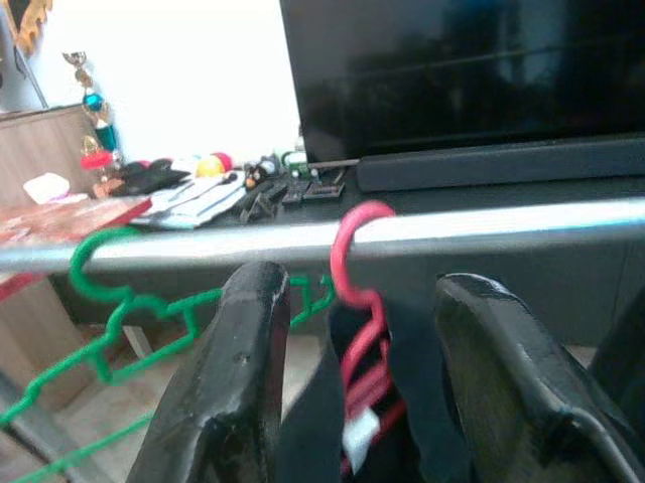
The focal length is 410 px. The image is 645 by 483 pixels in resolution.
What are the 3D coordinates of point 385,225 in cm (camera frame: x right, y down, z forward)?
(2.8, -0.8, 19.1)

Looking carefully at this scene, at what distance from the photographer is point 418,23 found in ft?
2.95

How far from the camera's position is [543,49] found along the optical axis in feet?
2.90

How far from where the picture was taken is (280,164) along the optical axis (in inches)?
50.60

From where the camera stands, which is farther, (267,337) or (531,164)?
(531,164)

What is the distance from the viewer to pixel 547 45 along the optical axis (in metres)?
0.88

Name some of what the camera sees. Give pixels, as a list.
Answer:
- red hanger (340,264)

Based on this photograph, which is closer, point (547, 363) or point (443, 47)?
point (547, 363)

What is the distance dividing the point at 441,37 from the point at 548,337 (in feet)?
3.24

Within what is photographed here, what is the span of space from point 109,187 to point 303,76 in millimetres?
741

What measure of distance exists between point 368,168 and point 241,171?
439mm

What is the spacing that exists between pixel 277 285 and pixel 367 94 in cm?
99.5

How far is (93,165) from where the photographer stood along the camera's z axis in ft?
4.14

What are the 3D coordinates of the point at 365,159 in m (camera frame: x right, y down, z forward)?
(0.094, -0.197, 0.974)

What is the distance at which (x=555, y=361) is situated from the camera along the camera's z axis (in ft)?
0.20

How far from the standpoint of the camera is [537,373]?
0.06 metres

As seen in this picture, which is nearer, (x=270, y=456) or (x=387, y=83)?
(x=270, y=456)

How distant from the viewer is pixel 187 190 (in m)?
1.13
